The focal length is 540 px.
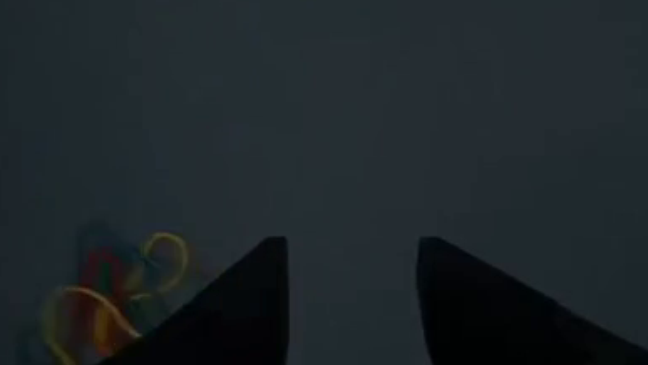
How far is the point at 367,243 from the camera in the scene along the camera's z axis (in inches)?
12.22

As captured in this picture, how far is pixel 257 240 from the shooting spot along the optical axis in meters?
0.321

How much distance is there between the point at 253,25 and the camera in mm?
330

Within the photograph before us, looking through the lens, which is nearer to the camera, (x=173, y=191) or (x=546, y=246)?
(x=546, y=246)

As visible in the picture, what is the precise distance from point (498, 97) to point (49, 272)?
11.57 inches

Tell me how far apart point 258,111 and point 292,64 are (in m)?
0.034

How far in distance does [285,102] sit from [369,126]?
0.171 feet

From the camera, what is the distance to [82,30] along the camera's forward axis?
13.73 inches

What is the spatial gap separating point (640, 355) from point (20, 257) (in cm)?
36.8

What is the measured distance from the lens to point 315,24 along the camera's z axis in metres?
0.323

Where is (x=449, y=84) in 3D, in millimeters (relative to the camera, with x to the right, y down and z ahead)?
(71, -55, 308)

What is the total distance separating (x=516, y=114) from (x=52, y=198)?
288 millimetres

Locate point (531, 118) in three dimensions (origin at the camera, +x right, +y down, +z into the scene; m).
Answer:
(0.113, -0.035, 0.300)

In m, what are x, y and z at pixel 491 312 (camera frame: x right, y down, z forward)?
(0.023, 0.017, 0.075)

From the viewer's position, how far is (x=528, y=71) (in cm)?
30.1

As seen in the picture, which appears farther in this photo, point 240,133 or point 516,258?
point 240,133

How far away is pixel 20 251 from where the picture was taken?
0.348 m

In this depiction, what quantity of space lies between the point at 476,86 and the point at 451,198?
2.53 inches

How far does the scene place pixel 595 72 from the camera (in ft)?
0.969

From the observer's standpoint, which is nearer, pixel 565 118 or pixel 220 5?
pixel 565 118

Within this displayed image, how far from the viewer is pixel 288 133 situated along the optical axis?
0.322 m
